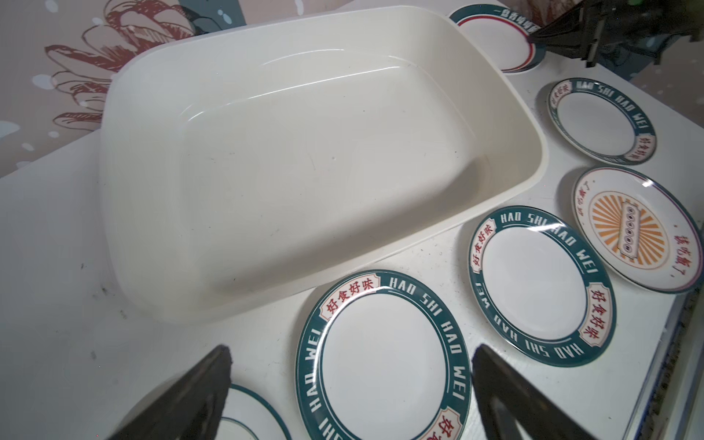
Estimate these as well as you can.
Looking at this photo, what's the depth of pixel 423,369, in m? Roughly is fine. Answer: 0.26
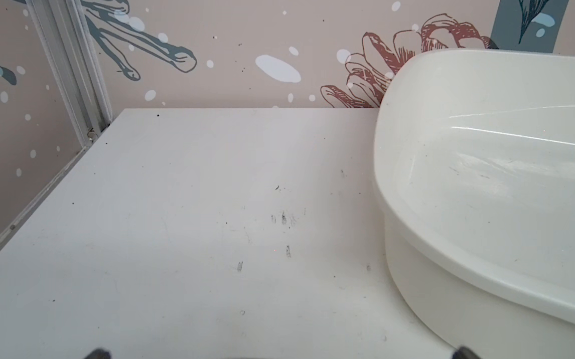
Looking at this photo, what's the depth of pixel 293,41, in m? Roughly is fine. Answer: 0.45
